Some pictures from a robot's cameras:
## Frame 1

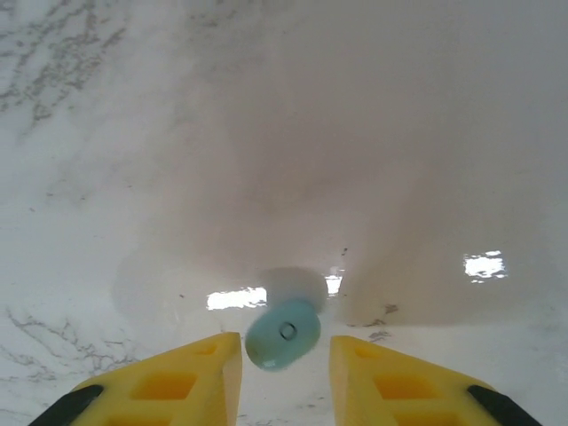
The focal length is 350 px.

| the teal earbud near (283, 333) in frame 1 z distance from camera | 9.6 cm. |
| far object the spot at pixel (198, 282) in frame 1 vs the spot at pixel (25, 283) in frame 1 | The spot at pixel (25, 283) in frame 1. |
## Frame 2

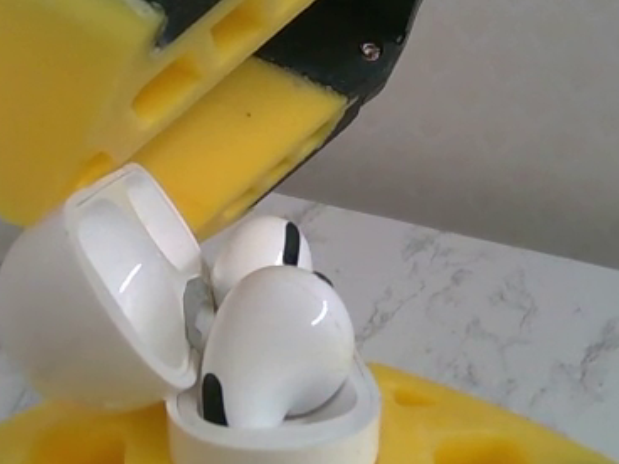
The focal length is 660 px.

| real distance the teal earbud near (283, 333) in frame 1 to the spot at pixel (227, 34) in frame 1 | 7.5 cm. |
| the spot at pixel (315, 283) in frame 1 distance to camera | 9.6 cm. |
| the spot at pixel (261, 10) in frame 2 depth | 8.2 cm. |
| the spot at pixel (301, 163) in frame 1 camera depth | 8.2 cm. |
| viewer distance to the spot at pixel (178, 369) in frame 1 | 7.0 cm. |
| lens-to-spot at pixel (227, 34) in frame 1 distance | 7.3 cm. |
